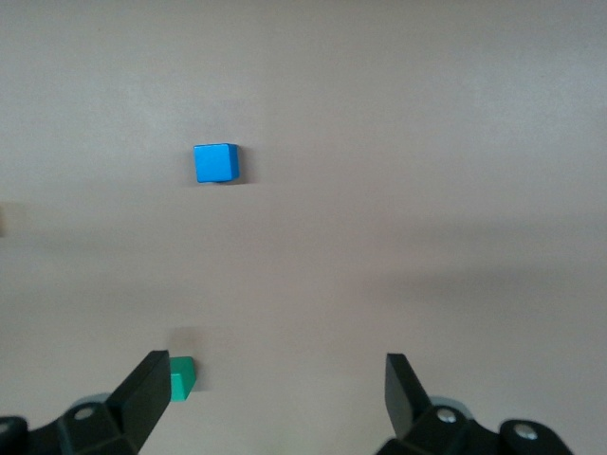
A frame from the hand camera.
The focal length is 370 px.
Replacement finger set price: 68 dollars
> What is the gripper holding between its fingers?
Nothing, the fingers are open.
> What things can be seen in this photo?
A blue block, a teal green block, and two black gripper fingers are in view over a plain pale surface.
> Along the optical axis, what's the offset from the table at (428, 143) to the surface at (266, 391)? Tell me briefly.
Around 9 centimeters deeper.
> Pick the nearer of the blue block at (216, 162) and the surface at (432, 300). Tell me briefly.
Closer: the blue block at (216, 162)
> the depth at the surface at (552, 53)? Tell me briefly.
49 centimeters.
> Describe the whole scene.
The camera looks at a plain, pale grey-beige surface with soft shadows on it. A bright blue block sits in the upper left part of the view, and a teal green block is partly hidden behind the left of two black gripper fingers at the bottom.
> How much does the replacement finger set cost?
The replacement finger set costs 68 dollars.
